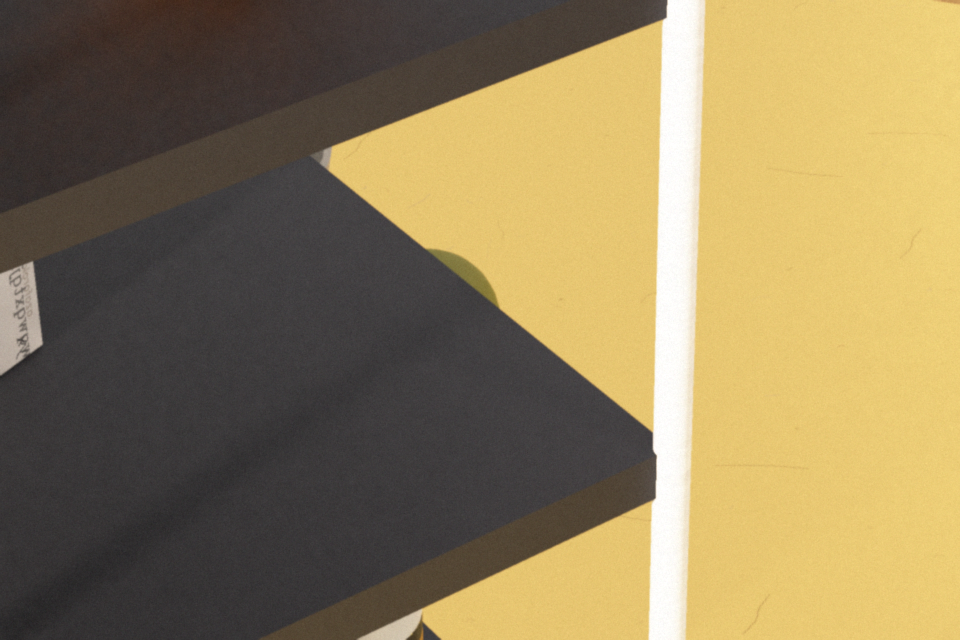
**What's the depth of the surface at [704, 368] in this frame, in centimetres? Just the number.**
127.0

**In the actual world, the surface at [331, 523] is how far from the surface at [416, 45], in centimetres? Just the number.**
16.6

**What distance is there between the surface at [704, 368] and the surface at [848, 577], in centimetres? Just the number.**
13.6

